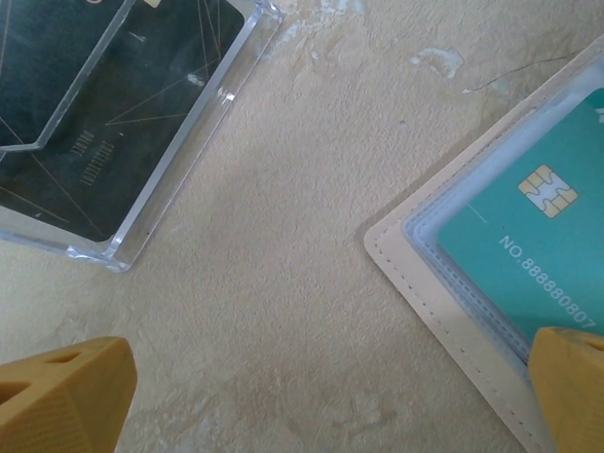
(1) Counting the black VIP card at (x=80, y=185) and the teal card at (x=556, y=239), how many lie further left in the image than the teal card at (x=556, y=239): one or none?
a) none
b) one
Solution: b
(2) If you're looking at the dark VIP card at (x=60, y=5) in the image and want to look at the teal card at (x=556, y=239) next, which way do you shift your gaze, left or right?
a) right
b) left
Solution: a
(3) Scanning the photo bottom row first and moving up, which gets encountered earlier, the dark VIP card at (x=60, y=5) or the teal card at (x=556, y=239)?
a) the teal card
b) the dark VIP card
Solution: a
